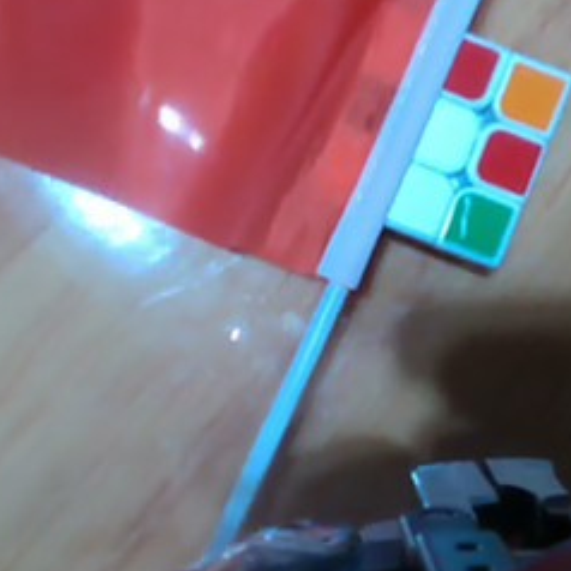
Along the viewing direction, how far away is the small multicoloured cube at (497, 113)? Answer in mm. The small multicoloured cube at (497, 113) sits about 286 mm away.
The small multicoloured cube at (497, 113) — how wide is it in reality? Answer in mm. Something like 31 mm.
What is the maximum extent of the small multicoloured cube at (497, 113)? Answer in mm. Approximately 55 mm.
